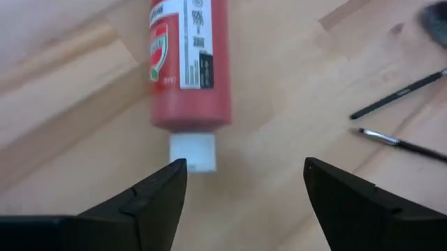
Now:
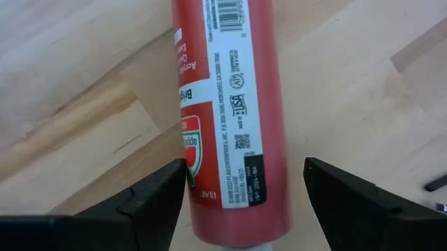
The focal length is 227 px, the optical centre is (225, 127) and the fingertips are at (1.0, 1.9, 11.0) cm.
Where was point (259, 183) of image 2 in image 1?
[209, 74]
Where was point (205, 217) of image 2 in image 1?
[164, 100]
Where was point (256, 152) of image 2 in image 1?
[208, 51]
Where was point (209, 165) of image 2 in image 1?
[172, 58]
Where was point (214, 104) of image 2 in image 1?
[179, 15]
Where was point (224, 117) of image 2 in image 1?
[187, 24]
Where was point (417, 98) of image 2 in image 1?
[342, 50]
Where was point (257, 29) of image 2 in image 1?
out of view
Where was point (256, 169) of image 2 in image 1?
[207, 63]
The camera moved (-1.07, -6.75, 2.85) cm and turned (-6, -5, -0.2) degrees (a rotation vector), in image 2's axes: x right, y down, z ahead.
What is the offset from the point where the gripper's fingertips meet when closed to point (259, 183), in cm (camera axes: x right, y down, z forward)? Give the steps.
Match in image 1: (209, 74)
Lens distortion: small
Corrected for the turn = (209, 74) rotated by (6, 5, 0.2) degrees = (229, 48)
Disparity in y = 48 - 183 = -135 px
Pixels from centre = 48 - 127 = -79 px
Depth = (focal length * move down - pixels from centre * move ahead) / disparity = (227 * (-6.75) - (-79) * 2.85) / (-135) = (-1532.25 - (-225.15)) / (-135) = -1307.1 / (-135) = 9.7 cm
Right of the camera = (x - centre x) * depth / focal length = (259 - 225) * 9.7 / 227 = 1.5 cm
Down from the camera = (y - centre y) * depth / focal length = (183 - 127) * 9.7 / 227 = 2.4 cm
Offset = (right, down, depth) - fingertips = (1.5, 2.4, 9.7) - (1.0, 1.9, 11.0) = (0.5, 0.5, -1.3) cm
Between the fingers? yes
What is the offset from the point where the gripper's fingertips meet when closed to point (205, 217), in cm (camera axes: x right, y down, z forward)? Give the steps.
Match in image 1: (164, 100)
Lens distortion: small
Corrected for the turn = (164, 100) rotated by (6, 5, 0.2) degrees = (184, 76)
Disparity in y = 76 - 217 = -141 px
Pixels from centre = 76 - 127 = -51 px
Depth = (focal length * move down - pixels from centre * move ahead) / disparity = (227 * (-6.75) - (-51) * 2.85) / (-141) = (-1532.25 - (-145.35)) / (-141) = -1386.9 / (-141) = 9.8 cm
Right of the camera = (x - centre x) * depth / focal length = (205 - 225) * 9.8 / 227 = -0.9 cm
Down from the camera = (y - centre y) * depth / focal length = (217 - 127) * 9.8 / 227 = 3.9 cm
Offset = (right, down, depth) - fingertips = (-0.9, 3.9, 9.8) - (1.0, 1.9, 11.0) = (-1.9, 2.0, -1.2) cm
Between the fingers? maybe
